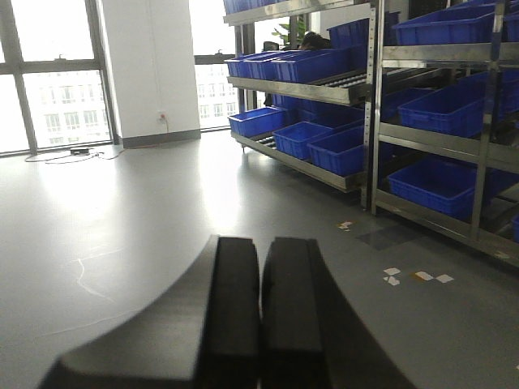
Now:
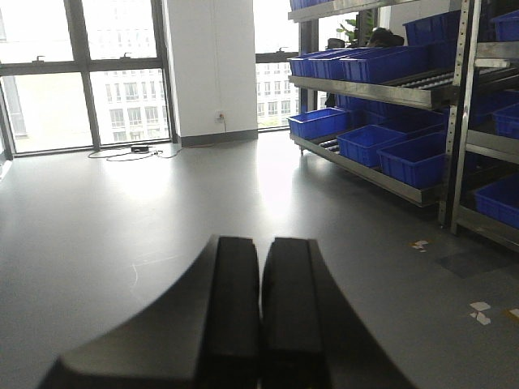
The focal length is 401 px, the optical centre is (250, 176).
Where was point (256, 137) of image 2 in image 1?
[199, 137]
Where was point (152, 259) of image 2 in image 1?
[99, 253]
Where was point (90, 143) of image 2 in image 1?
[26, 146]
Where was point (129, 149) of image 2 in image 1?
[68, 152]
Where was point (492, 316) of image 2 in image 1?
[401, 278]
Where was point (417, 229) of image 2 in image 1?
[343, 212]
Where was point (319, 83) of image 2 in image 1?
[255, 84]
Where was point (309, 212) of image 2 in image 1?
[249, 203]
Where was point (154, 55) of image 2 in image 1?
[91, 56]
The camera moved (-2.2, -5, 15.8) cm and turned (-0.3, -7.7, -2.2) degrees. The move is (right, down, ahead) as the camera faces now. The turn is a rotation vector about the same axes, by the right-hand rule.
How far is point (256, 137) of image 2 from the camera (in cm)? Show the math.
In image 1: (199, 137)
Lens distortion: small
Without the rotation = (199, 137) rotated by (0.3, 7.7, 2.2) degrees = (255, 134)
Shift in y = 134 − 137 = -3 px, too small to triangulate
Depth ≈ 441.1 cm
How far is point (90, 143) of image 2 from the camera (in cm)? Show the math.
In image 1: (26, 146)
Lens distortion: small
Without the rotation = (26, 146) rotated by (0.3, 7.7, 2.2) degrees = (93, 139)
Shift in y = 139 − 143 = -4 px, too small to triangulate
Depth ≈ 435.4 cm
